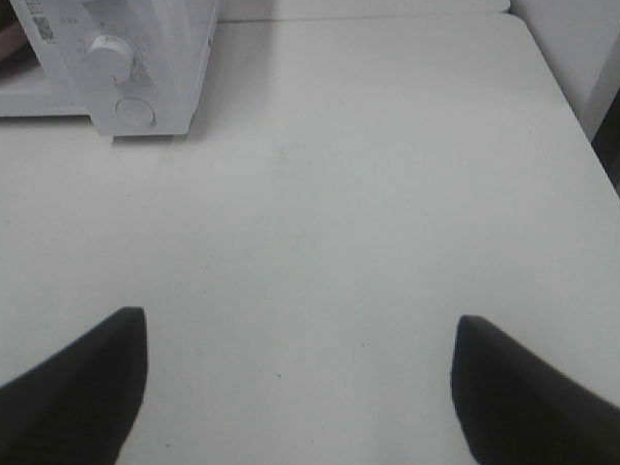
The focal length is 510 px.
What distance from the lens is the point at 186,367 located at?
0.372 metres

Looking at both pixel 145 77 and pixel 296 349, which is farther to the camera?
pixel 145 77

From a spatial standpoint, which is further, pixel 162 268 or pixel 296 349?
pixel 162 268

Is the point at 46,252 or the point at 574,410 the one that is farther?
the point at 46,252

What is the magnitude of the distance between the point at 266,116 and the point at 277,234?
16.6cm

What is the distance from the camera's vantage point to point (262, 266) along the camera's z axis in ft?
1.394

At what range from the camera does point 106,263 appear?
0.435m

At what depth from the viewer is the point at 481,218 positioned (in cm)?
44.7

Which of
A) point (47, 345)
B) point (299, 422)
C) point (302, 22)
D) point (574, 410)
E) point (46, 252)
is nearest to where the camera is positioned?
point (574, 410)

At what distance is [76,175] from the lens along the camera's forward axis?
0.504m

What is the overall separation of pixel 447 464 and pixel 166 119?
1.261 ft

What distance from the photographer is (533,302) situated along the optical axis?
393 millimetres

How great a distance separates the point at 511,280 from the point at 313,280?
15.5cm

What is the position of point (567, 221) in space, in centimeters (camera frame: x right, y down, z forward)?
(21.9, -0.9, 44.2)

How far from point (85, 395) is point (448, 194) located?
1.380ft

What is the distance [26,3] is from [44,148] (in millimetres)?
164

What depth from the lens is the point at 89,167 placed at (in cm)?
51.1

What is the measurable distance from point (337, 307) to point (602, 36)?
382 mm

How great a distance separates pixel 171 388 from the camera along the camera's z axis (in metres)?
0.363

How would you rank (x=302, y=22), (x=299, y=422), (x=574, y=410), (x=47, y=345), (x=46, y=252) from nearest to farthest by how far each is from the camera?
(x=574, y=410), (x=299, y=422), (x=47, y=345), (x=46, y=252), (x=302, y=22)

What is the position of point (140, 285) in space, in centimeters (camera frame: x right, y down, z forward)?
(-13.8, 4.3, 41.9)

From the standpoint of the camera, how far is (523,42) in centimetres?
61.9

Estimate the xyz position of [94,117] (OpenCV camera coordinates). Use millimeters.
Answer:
(-211, -113, 500)
